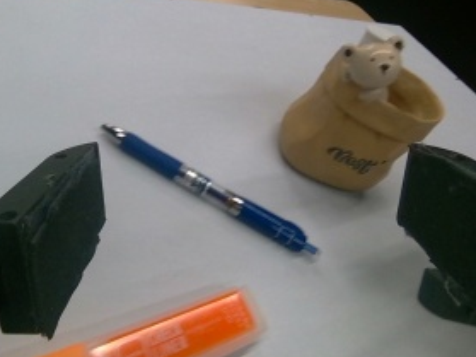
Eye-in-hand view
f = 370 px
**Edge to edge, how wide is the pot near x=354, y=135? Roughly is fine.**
7 cm.

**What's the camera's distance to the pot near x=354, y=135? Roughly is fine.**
23 cm.

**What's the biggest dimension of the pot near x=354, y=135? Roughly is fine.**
11 cm.

